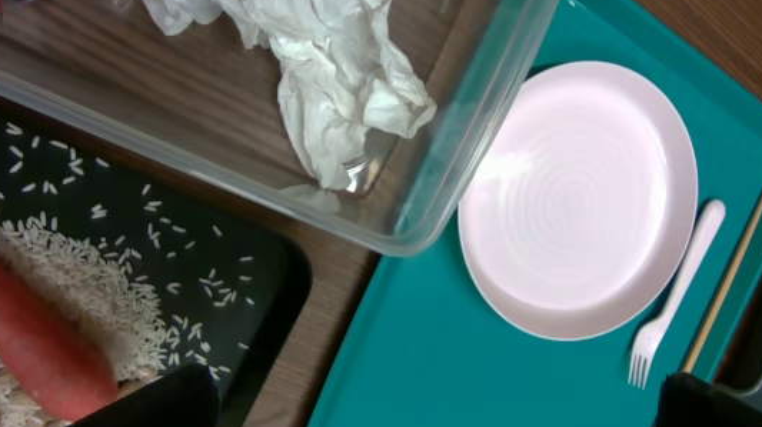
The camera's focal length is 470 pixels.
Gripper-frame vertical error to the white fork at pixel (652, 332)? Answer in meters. down by 0.163 meters
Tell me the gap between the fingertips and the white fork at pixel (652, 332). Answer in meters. approximately 0.320 meters
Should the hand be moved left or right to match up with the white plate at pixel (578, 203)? right
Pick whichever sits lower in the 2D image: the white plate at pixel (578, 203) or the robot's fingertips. the robot's fingertips
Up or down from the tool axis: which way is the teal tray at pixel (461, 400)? down
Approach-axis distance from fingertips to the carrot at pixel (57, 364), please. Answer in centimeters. approximately 10.1 centimeters
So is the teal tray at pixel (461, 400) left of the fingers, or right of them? right
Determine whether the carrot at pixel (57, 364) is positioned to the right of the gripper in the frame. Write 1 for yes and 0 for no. 0
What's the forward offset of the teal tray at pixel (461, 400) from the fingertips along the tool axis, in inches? approximately 6.7 inches
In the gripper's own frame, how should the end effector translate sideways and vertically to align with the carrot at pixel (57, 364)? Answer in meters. left by 0.187 meters; down by 0.088 meters
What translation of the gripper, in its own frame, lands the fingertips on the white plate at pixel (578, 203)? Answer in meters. right by 0.098 meters; down by 0.058 meters; forward by 0.230 meters
